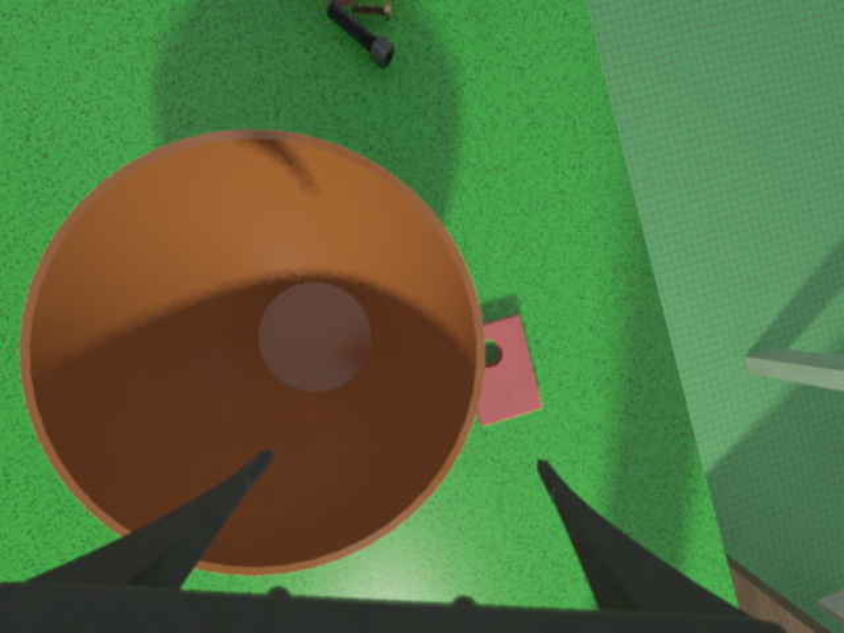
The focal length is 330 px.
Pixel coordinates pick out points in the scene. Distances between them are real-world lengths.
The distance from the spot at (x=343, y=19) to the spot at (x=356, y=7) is 0.7 inches.
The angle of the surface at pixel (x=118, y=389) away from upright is 24 degrees.
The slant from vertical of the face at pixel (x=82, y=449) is 6 degrees.
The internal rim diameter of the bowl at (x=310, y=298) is 8.3 inches.
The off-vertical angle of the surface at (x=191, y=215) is 24 degrees.
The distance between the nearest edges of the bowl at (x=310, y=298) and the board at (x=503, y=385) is 1.7 inches.
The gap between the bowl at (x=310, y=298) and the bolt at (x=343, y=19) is 5.2 inches.
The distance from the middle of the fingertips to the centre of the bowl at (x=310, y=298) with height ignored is 2.9 inches.
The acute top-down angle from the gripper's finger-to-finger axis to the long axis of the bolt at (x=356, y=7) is 1 degree.
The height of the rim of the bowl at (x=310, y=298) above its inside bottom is 4.1 inches.
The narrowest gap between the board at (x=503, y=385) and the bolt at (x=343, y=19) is 8.5 inches.
